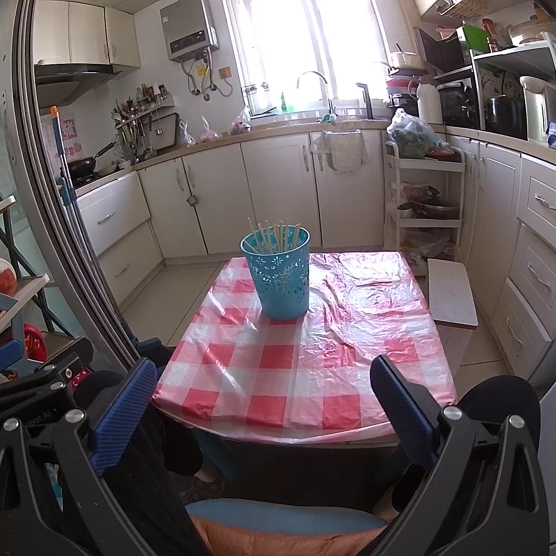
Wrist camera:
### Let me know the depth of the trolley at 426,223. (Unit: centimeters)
Roughly 102.7 centimeters from the viewpoint.

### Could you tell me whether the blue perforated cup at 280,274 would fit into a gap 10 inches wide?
Yes.

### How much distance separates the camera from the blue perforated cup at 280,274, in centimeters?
Approximately 46.1 centimeters.

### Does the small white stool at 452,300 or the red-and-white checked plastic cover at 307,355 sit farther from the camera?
The small white stool sits farther back.

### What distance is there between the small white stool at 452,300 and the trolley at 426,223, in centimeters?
I'd say 49.7 centimeters.

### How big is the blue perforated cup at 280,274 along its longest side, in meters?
It comes to about 0.198 meters.

